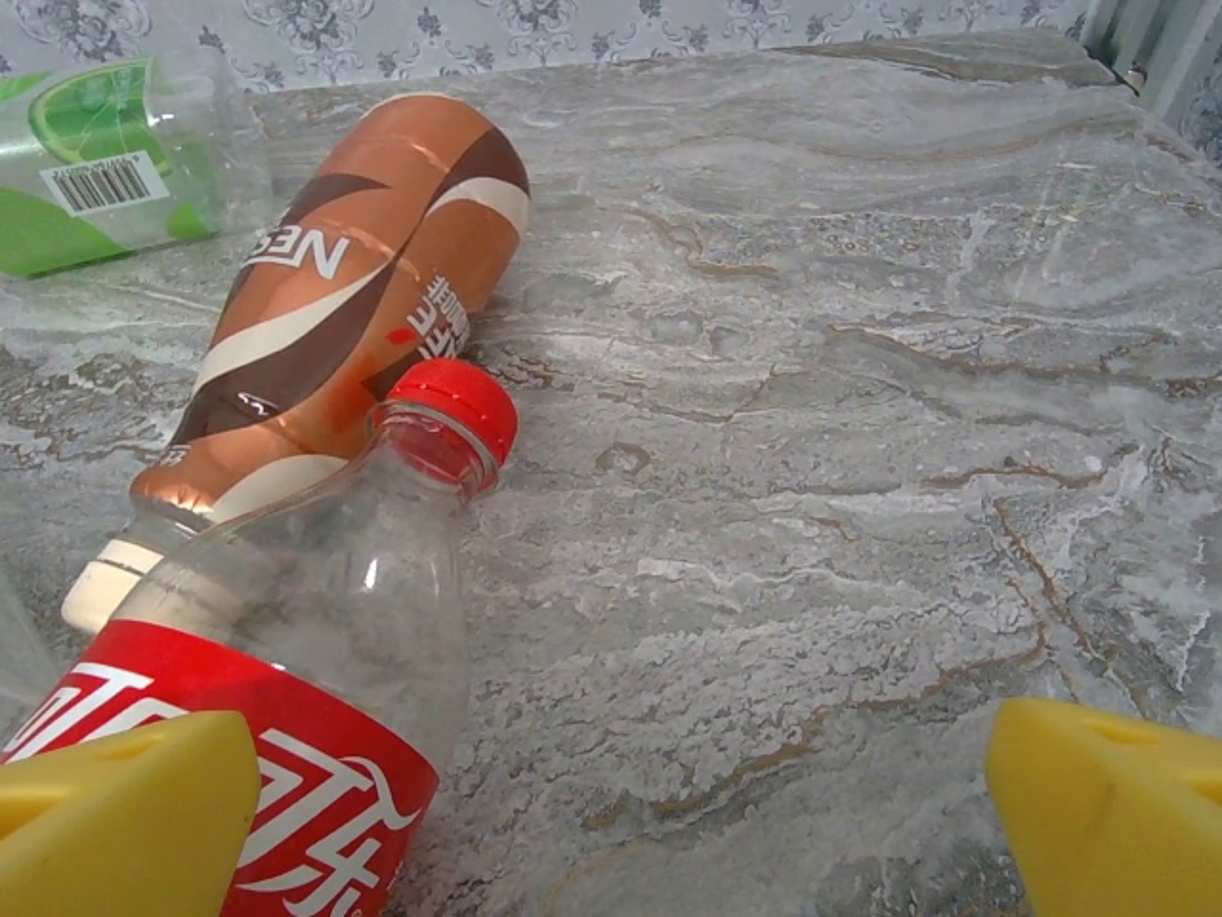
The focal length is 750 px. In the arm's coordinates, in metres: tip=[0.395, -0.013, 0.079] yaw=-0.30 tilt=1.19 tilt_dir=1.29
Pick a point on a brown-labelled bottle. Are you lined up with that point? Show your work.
Brown-labelled bottle: at (346, 308)
Where the gripper would land if lowered straight down: (641, 874)
Error right in the image ≈ -0.066 m
Error up in the image ≈ 0.114 m
Image right, in the arm's axes = (cos(yaw), sin(yaw)) = (cos(-0.30), sin(-0.30)) = (0.955, -0.296)
Image up, in the arm's axes = (-sin(yaw), cos(yaw)) = (0.296, 0.955)
Move = error right * image right + error up * image up = -0.066 * (0.955, -0.296) + 0.114 * (0.296, 0.955) = (-0.029, 0.128) m
Target = tip + move = (0.395, -0.013) + (-0.029, 0.128) = (0.366, 0.115) m
Distance to move = sqrt((-0.029)^2 + 0.128^2) = 0.131 m
Lined up (within 0.02 m)? 0.131 >= 0.02, so no
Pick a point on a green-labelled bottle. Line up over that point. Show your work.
Green-labelled bottle: at (115, 161)
Where the gripper would land if lowered straight down: (641, 874)
Error right in the image ≈ -0.170 m
Error up in the image ≈ 0.210 m
Image right, in the arm's axes = (cos(yaw), sin(yaw)) = (cos(-0.30), sin(-0.30)) = (0.955, -0.296)
Image up, in the arm's axes = (-sin(yaw), cos(yaw)) = (0.296, 0.955)
Move = error right * image right + error up * image up = -0.170 * (0.955, -0.296) + 0.210 * (0.296, 0.955) = (-0.100, 0.251) m
Target = tip + move = (0.395, -0.013) + (-0.100, 0.251) = (0.295, 0.238) m
Distance to move = sqrt((-0.100)^2 + 0.251^2) = 0.270 m
Lined up before moving (within 0.02 m)? 0.270 >= 0.02, so no
